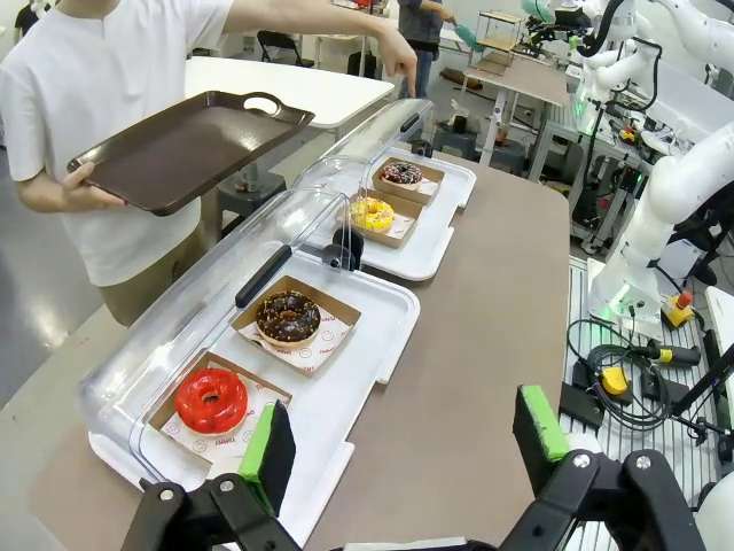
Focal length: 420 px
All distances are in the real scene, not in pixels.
1. What is the distance between point (168, 293) and point (688, 387), measured point to point? A rough figure will do. Tell me briefly.
About 1067 mm, straight-line.
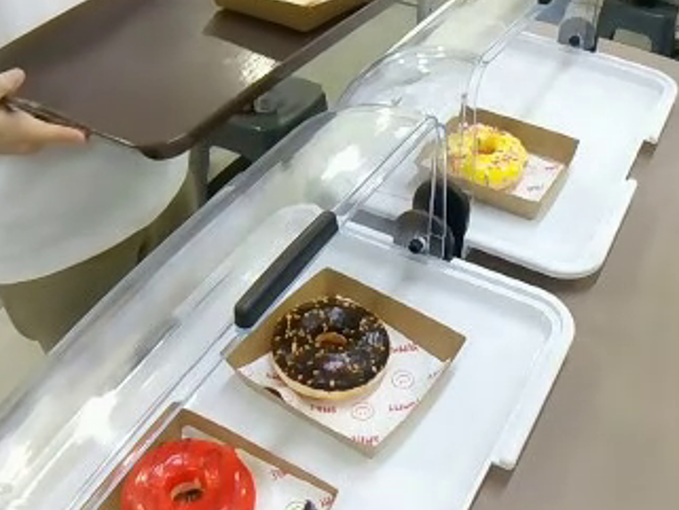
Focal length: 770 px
2. What is the distance between point (430, 420) and point (675, 367), measured point to point? A rough figure will do. Tell me briefly.
About 224 mm, straight-line.
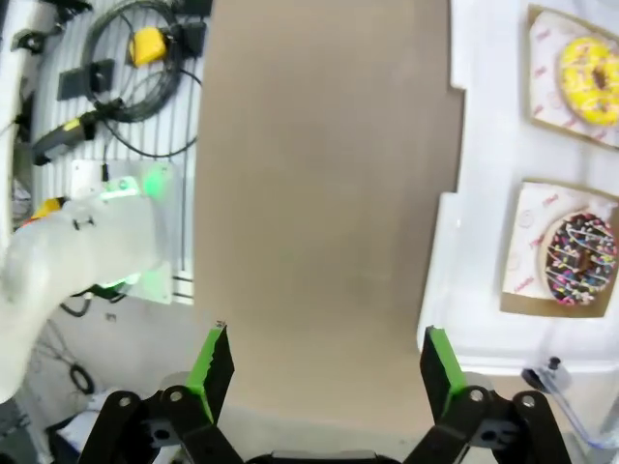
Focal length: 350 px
3. What is the distance between point (463, 411) and point (247, 422), measured point to point? A rough figure will do. Tell me briefly.
About 1716 mm, straight-line.
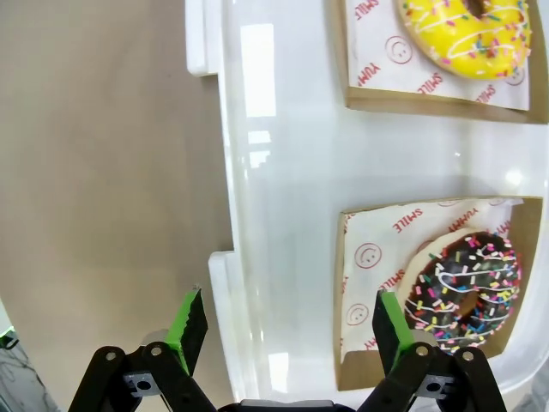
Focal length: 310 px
4. What is the distance between point (72, 345) and point (536, 167), measured point to point? A rough figure will do. Tell me briefly.
About 432 mm, straight-line.
